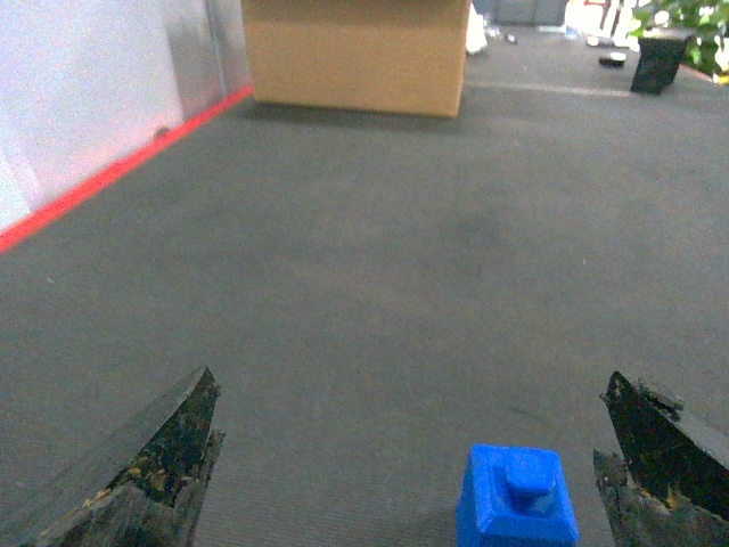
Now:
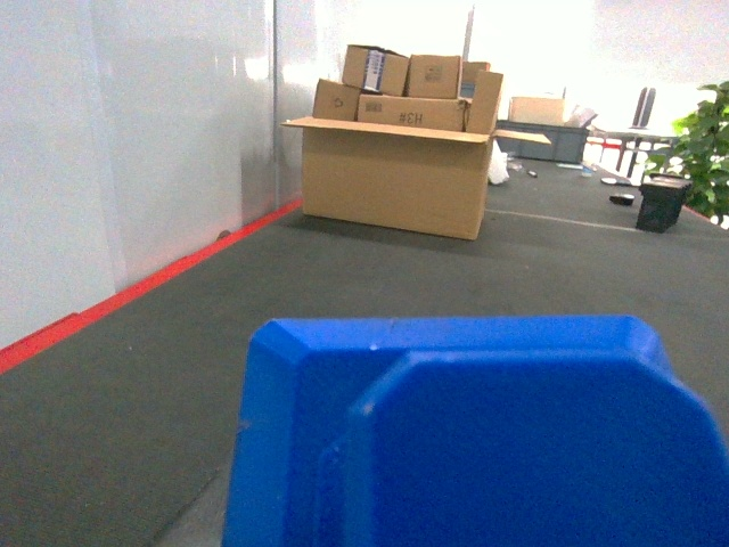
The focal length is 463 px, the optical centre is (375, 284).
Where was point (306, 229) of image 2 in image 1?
[260, 119]
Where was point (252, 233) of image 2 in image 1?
[196, 128]
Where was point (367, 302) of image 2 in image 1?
[337, 198]
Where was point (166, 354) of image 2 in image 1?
[98, 283]
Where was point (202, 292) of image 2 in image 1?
[138, 203]
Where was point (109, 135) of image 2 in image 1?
out of view
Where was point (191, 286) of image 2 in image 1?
[125, 197]
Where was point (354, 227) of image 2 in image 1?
[316, 112]
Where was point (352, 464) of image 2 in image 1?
on the gripper
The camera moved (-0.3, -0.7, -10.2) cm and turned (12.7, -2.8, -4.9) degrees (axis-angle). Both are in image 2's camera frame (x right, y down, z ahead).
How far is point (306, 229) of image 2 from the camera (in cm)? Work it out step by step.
Same point in image 1: (260, 119)
Lens distortion: small
Without the rotation = (260, 119) rotated by (-12.7, 2.8, 4.9) degrees = (299, 221)
Shift in y = 221 − 229 = -8 px, too small to triangulate
Depth ≈ 112.9 cm
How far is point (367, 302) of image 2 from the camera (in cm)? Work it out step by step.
Same point in image 1: (337, 198)
Lens distortion: small
Without the rotation = (337, 198) rotated by (-12.7, 2.8, 4.9) degrees = (363, 300)
Shift in x = 363 − 367 = -4 px, too small to triangulate
Depth ≈ 76.5 cm
